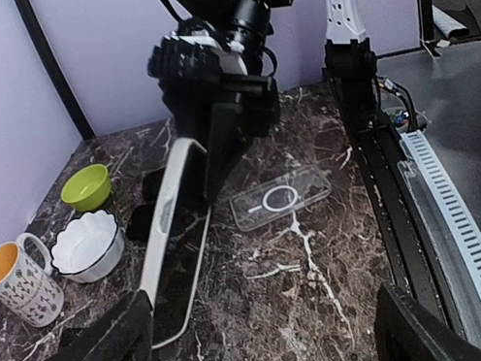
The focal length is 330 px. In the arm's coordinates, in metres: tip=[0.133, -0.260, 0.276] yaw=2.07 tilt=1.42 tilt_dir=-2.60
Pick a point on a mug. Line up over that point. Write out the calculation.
Mug: at (24, 286)
Going straight down, the gripper lands: below the picture
Offset right in the picture ≈ -0.389 m
Offset up in the picture ≈ 0.129 m
Picture right, in the arm's axes = (cos(yaw), sin(yaw)) = (cos(2.07), sin(2.07)) = (-0.479, 0.878)
Picture up, in the arm's axes = (-sin(yaw), cos(yaw)) = (-0.878, -0.479)
Move = offset right × picture right + offset up × picture up = -0.389 × (-0.479, 0.878) + 0.129 × (-0.878, -0.479) = (0.073, -0.403) m
Goal = tip + move = (0.133, -0.260) + (0.073, -0.403) = (0.206, -0.663) m
Distance to move = √(0.073² + (-0.403)²) = 0.410 m
Lined up before moving (within 0.02 m)? 0.410 ≥ 0.02, so no
